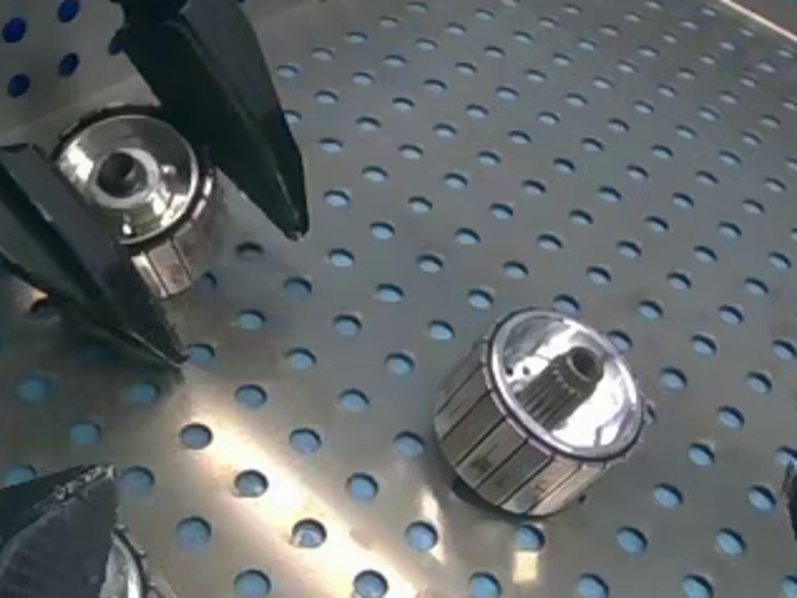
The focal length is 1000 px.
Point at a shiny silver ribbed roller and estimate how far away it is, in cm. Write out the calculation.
Pixel: (539, 410)
Edge pixels: (462, 480), (609, 343)
Span in the image = sqrt((609 - 462)**2 + (480 - 343)**2) = 201 px
Real span ~ 4.7 cm
Depth = focal length * real span / span in the image = 1000 * 4.7 / 201 = 23.4 cm
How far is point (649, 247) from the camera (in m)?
0.306
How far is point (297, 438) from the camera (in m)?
0.239
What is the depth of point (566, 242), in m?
0.300
